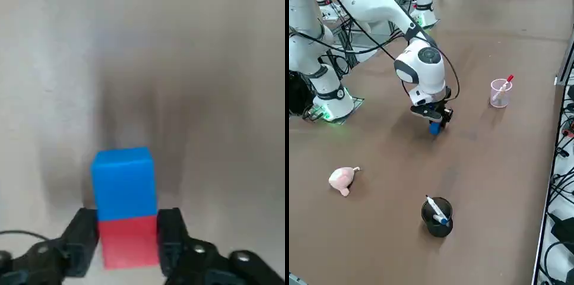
the red block at (129, 247) observed depth: 14 cm
the blue block at (125, 187) observed depth: 13 cm
the spot at pixel (257, 44) observed depth: 15 cm
the spot at pixel (186, 171) observed depth: 17 cm
the spot at pixel (174, 155) observed depth: 16 cm
